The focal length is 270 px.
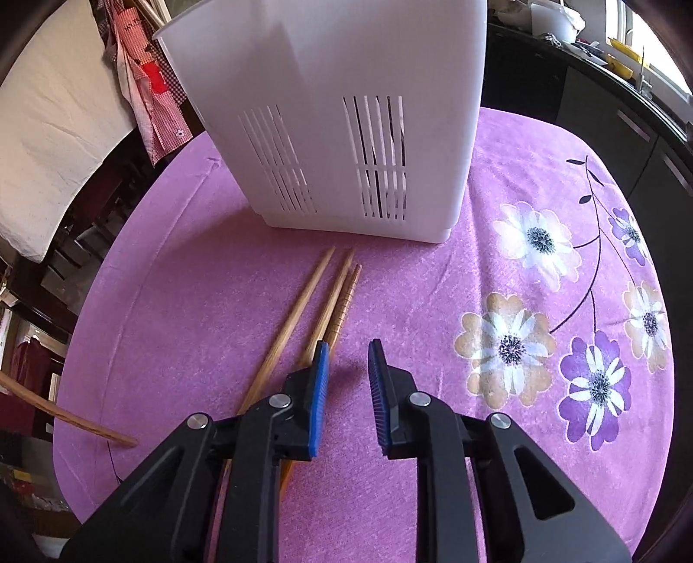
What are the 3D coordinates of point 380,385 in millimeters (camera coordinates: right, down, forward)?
(13, 34, 88)

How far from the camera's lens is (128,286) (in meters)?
0.200

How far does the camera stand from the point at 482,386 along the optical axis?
11.7 centimetres

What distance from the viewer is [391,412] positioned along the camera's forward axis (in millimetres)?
74

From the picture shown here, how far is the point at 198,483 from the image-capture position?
4.8 centimetres

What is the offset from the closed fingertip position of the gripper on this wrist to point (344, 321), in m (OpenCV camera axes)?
(-0.001, -0.017, 0.019)

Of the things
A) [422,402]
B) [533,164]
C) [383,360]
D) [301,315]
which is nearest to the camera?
[422,402]

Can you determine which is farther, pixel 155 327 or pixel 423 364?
pixel 155 327

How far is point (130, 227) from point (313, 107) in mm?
305

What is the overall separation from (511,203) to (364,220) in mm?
119

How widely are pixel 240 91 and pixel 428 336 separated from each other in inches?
6.04

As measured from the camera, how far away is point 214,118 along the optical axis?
0.106 metres

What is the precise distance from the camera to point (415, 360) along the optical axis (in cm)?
13.1

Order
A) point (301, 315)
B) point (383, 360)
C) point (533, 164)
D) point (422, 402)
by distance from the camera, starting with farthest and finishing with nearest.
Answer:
point (533, 164), point (301, 315), point (383, 360), point (422, 402)

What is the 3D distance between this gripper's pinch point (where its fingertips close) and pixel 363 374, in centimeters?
1.3

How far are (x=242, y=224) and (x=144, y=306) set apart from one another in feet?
0.376

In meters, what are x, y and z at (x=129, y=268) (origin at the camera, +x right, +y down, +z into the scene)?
(-0.225, -0.018, 0.213)

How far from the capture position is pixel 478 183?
183 mm

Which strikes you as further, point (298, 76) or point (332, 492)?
point (332, 492)

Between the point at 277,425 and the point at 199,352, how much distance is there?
11.0 centimetres

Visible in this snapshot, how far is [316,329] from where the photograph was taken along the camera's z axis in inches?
5.67

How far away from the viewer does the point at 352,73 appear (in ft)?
0.250

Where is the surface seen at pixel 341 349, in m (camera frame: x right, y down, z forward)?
(-0.002, 0.034, 0.140)

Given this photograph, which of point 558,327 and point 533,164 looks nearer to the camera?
point 558,327

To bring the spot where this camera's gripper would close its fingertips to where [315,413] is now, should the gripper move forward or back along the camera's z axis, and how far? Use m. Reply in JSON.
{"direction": "back", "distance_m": 0.049}

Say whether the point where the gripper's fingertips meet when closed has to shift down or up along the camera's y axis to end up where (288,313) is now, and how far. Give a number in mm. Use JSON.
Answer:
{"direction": "up", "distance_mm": 20}

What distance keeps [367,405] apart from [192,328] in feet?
0.416
